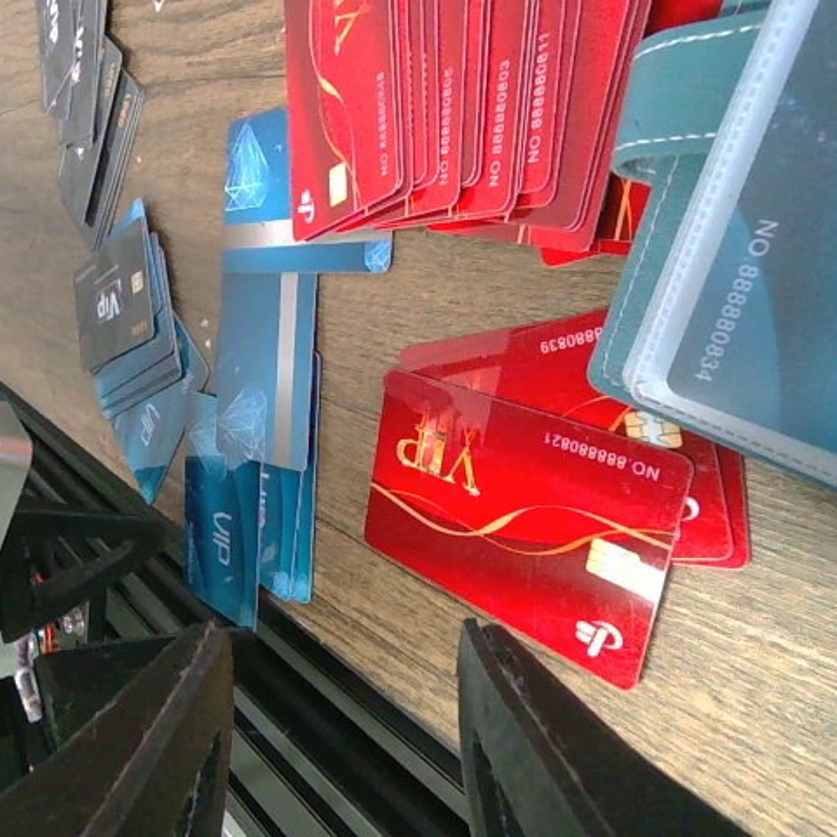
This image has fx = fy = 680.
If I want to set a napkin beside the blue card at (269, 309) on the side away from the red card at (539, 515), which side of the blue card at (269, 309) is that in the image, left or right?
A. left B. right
A
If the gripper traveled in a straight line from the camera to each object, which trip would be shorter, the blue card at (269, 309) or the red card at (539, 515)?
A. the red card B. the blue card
A
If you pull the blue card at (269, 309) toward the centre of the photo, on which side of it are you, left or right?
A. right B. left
A
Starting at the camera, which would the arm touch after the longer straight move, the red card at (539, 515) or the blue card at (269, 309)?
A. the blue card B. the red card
A
